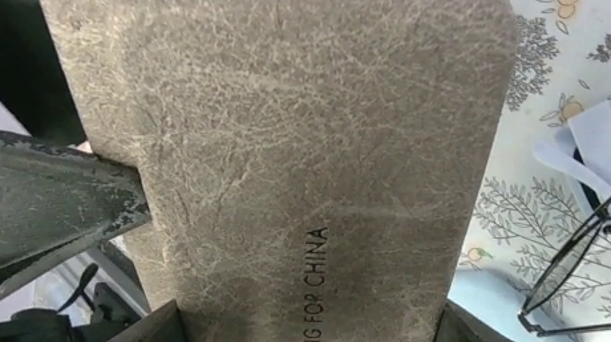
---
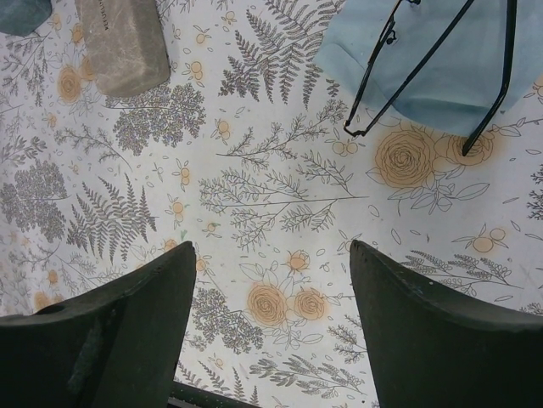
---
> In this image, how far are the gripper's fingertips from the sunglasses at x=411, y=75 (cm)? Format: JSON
{"value_cm": 15.0}
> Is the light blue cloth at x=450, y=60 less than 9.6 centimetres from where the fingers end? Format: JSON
{"value": false}
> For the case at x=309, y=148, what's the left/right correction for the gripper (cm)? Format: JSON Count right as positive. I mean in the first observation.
{"right_cm": 0.1}
